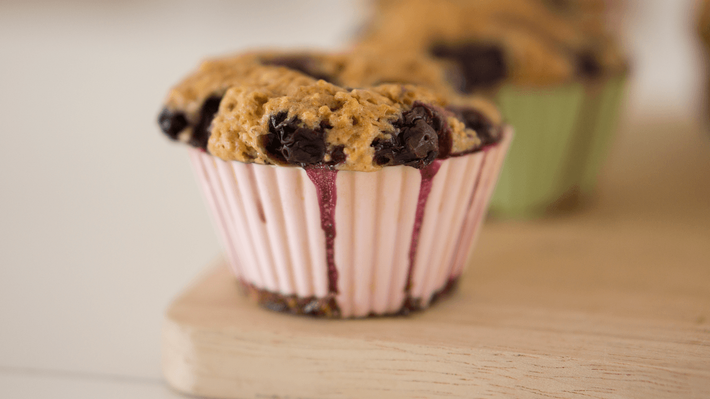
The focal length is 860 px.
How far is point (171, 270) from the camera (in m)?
0.251
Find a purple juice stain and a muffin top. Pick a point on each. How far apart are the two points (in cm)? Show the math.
Purple juice stain: pixel (420, 217), depth ≈ 18.3 cm
Muffin top: pixel (323, 114), depth ≈ 16.5 cm
Offset across the image ≈ 2.8 cm
Depth offset = 18.3 - 16.5 = 1.8 cm
Distance = √(offset across the image² + depth offset²) = √(2.8² + 1.8²) = 3.3 cm
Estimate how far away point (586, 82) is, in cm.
25.5
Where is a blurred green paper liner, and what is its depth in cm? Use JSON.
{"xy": [554, 143], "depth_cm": 26.1}
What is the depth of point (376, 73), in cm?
20.0
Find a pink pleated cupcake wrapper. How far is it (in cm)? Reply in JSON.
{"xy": [363, 227], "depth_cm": 18.0}
